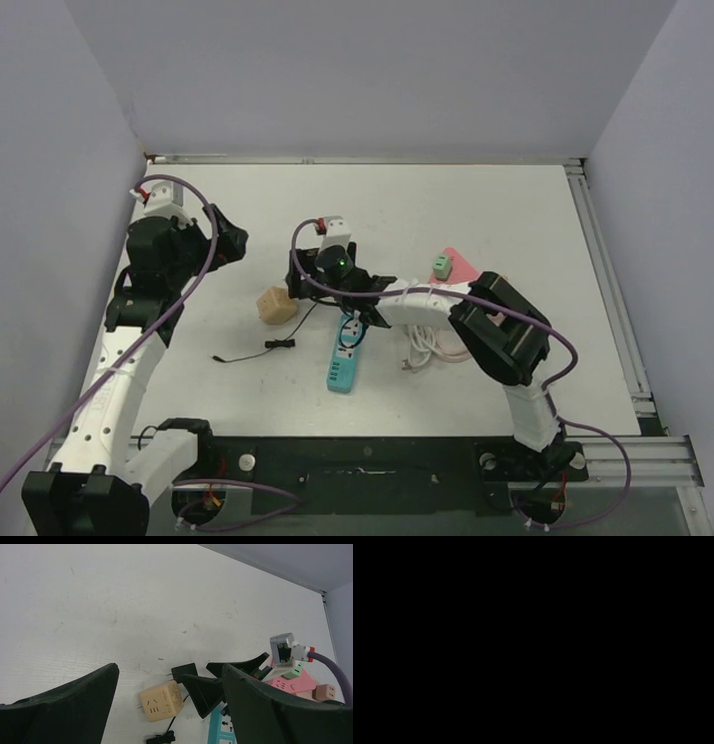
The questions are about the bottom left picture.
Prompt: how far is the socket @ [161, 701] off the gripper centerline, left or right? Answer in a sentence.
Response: The left-right offset of the socket @ [161, 701] with respect to the end effector is 0.7in left.

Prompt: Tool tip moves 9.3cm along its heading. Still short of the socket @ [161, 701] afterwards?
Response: No.

